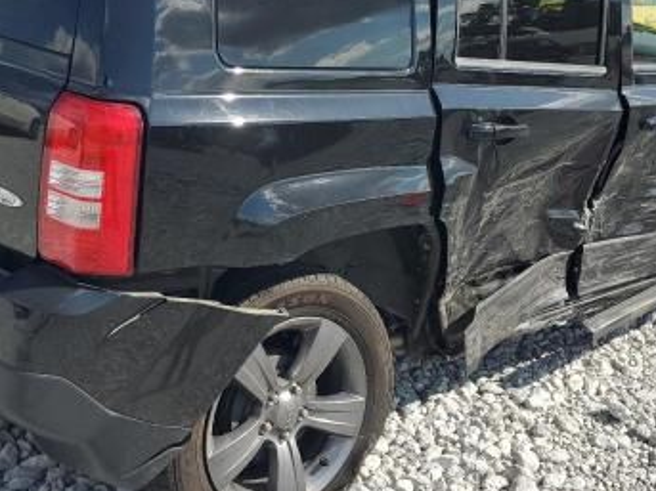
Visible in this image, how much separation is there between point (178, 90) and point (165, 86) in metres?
0.03

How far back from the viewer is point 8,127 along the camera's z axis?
90.2 inches

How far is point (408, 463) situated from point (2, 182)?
65.4 inches

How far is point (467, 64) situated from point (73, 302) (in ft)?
4.55

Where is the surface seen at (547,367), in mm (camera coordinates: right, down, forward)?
(926, 512, 4006)

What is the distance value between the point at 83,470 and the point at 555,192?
6.05 feet

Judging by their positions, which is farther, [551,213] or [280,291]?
[551,213]

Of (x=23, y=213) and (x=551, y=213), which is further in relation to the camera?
(x=551, y=213)

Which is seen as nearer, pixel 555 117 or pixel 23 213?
pixel 23 213

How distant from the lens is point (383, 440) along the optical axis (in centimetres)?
334

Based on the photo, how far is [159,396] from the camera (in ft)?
7.72

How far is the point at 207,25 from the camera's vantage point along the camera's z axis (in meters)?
2.25

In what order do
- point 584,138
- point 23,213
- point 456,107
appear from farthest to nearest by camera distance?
point 584,138
point 456,107
point 23,213

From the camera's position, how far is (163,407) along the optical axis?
7.79ft

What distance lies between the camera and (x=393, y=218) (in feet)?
8.86

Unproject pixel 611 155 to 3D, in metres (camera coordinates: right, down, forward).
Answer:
(1.05, -0.33, 3.46)

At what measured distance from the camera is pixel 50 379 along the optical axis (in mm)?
2233

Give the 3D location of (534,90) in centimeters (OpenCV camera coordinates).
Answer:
(68, -51, 308)

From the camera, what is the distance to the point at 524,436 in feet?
11.4

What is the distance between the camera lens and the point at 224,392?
8.65 ft

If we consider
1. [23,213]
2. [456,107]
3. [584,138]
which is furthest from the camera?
[584,138]

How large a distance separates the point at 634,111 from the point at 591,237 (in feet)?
1.65

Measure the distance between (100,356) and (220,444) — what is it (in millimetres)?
544
